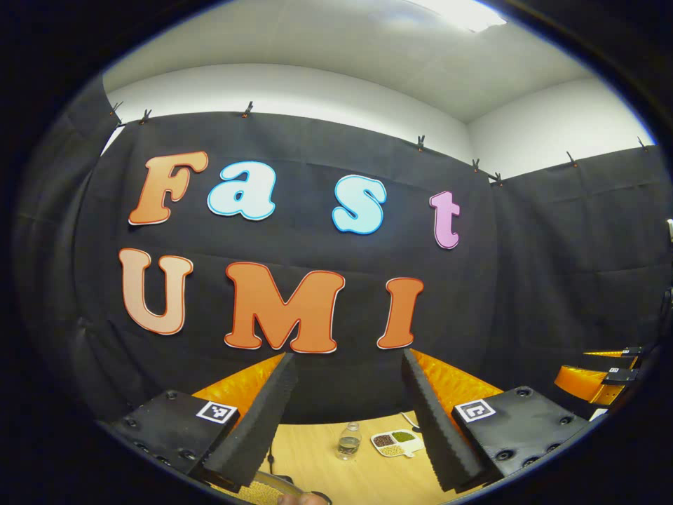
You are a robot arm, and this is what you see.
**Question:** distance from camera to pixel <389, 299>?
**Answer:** 66.6 centimeters.

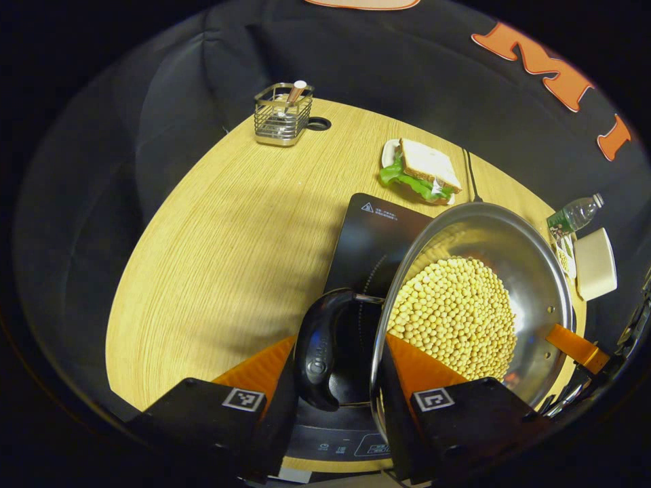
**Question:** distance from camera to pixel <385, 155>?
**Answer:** 29.0 centimeters.

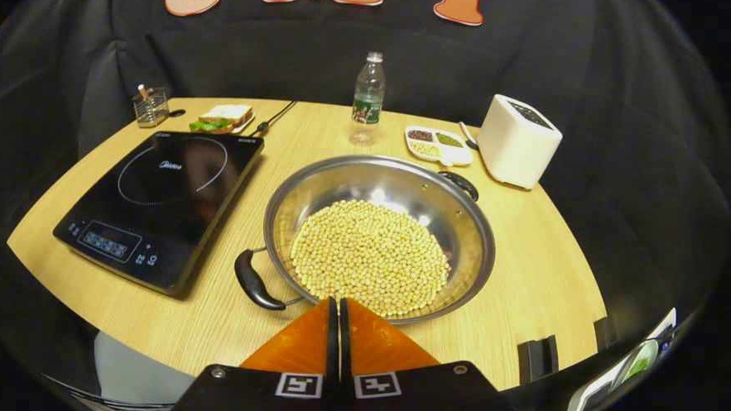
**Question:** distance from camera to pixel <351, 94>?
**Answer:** 77.1 centimeters.

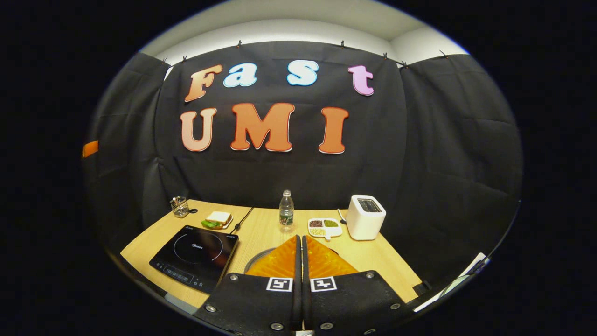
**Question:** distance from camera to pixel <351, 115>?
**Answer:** 78.9 centimeters.

